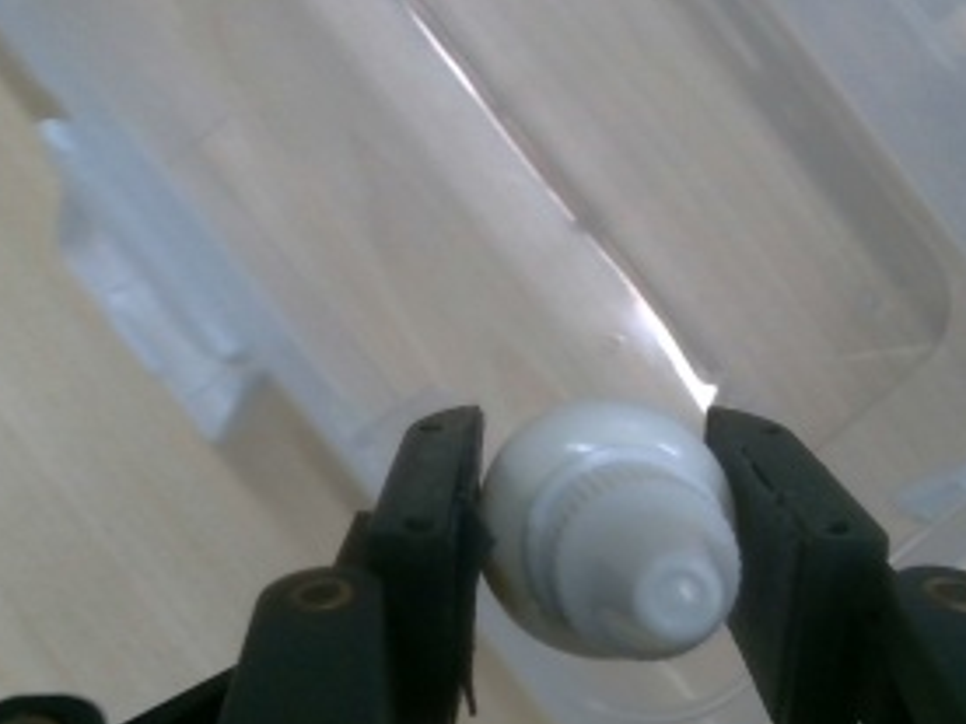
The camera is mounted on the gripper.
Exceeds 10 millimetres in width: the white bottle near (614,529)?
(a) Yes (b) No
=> (a)
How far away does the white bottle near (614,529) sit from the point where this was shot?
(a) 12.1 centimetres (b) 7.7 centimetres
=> (b)
